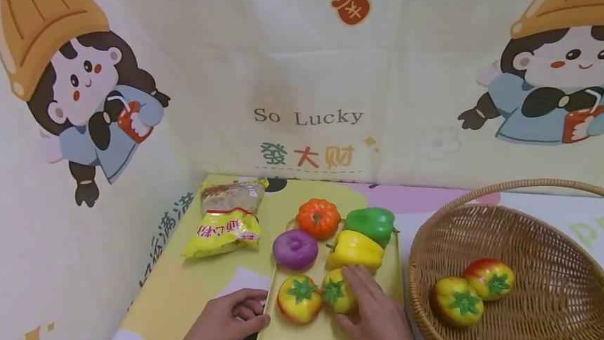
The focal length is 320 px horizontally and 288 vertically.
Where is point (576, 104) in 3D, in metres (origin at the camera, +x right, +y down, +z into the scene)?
(0.459, -0.122, 0.506)

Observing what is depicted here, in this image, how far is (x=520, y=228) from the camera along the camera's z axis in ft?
1.647

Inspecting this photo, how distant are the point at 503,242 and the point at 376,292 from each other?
0.262 metres

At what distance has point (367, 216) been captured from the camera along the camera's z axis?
566mm

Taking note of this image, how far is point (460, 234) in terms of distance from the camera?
0.538 metres

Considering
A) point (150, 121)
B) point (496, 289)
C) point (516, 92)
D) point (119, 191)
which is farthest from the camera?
point (150, 121)

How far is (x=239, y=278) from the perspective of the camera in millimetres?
561

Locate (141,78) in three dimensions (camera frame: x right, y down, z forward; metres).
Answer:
(-0.284, -0.182, 0.602)

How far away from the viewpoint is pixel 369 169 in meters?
0.701

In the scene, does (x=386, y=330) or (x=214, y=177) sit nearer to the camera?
(x=386, y=330)

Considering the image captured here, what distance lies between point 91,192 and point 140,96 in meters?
0.225

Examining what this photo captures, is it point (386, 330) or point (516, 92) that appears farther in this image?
point (516, 92)

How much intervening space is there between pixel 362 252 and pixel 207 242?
270mm

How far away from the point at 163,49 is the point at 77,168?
0.839ft

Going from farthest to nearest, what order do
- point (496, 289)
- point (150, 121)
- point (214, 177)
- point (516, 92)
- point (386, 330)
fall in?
point (214, 177) > point (150, 121) > point (516, 92) > point (496, 289) > point (386, 330)

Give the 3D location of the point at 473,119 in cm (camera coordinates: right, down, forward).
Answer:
(31.9, -10.4, 57.6)

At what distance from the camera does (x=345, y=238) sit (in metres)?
0.549

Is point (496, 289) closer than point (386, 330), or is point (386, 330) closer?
point (386, 330)

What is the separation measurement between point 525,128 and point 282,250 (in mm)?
495

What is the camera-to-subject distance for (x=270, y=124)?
0.649m

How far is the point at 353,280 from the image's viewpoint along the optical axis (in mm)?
455

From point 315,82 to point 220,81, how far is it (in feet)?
0.565

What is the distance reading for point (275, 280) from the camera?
555 mm
